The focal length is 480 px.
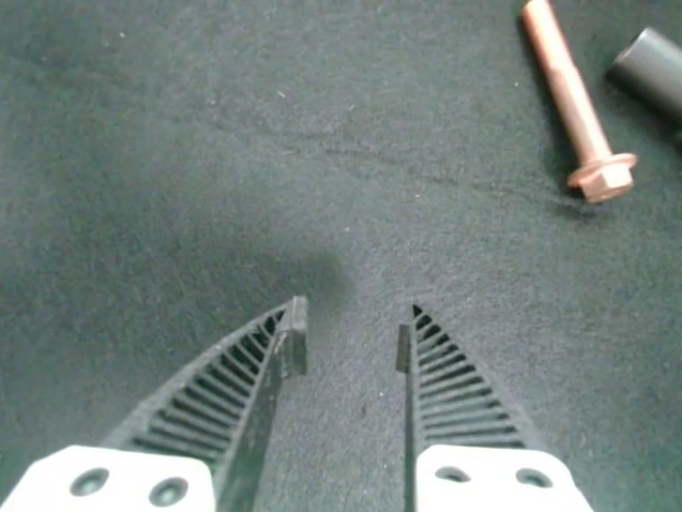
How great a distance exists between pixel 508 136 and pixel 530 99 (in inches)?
0.67

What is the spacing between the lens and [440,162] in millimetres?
169

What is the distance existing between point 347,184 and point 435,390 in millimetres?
91

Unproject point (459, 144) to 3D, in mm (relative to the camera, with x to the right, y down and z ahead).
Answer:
(42, -39, 171)

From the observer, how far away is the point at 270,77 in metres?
0.178

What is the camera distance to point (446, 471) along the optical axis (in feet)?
0.251

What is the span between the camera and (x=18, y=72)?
179 mm

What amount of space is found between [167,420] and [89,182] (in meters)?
0.114

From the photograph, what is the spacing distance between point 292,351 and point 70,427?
0.083 meters

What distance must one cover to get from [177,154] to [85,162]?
3.2 cm

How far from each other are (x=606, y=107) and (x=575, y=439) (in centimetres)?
11.4

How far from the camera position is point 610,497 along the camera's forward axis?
14.3 centimetres

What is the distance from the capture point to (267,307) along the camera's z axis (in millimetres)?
158

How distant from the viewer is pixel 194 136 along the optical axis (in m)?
0.173

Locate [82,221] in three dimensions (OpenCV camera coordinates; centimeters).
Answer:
(-8.8, -1.2, 16.5)

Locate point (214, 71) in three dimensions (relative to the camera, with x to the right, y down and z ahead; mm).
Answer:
(-46, -68, 178)

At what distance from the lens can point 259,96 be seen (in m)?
0.176

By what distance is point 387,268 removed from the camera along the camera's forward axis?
161 mm
